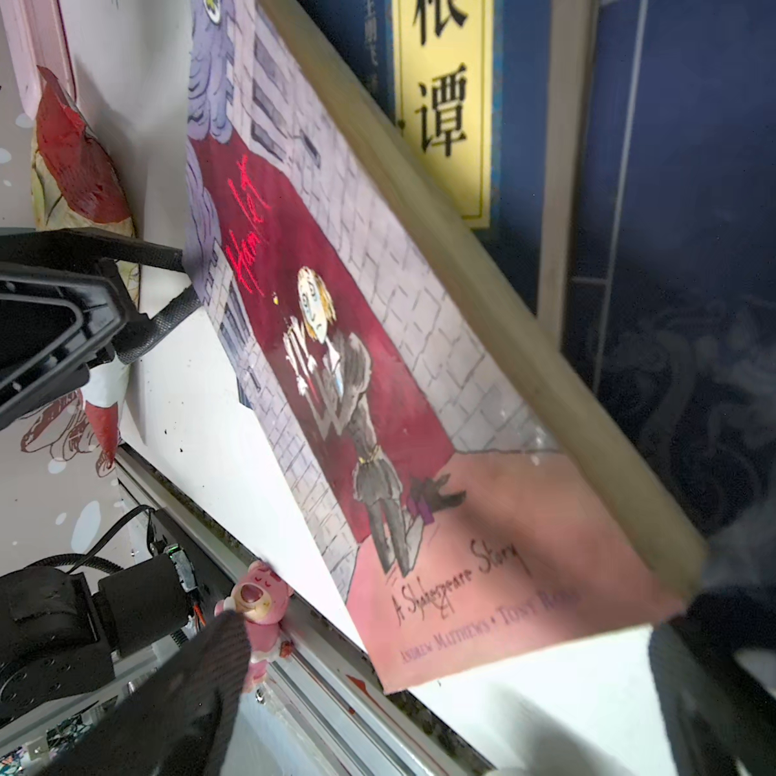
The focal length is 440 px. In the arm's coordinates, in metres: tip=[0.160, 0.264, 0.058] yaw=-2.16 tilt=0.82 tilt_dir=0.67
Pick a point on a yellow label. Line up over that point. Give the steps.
Yellow label: pixel (441, 30)
Going straight down, the gripper lands at: (489, 595)
Gap right in the image ≈ -0.022 m
Gap up in the image ≈ 0.119 m
Image right, in the arm's axes = (cos(yaw), sin(yaw)) = (cos(-2.16), sin(-2.16)) = (-0.556, -0.831)
Image up, in the arm's axes = (-sin(yaw), cos(yaw)) = (0.831, -0.556)
Move = gap right × image right + gap up × image up = -0.022 × (-0.556, -0.831) + 0.119 × (0.831, -0.556) = (0.111, -0.048) m
Target = tip + move = (0.160, 0.264) + (0.111, -0.048) = (0.271, 0.216) m
Distance to move = √(0.111² + (-0.048)²) = 0.121 m
Lined up before the move (within 0.02 m)? 0.121 ≥ 0.02, so no
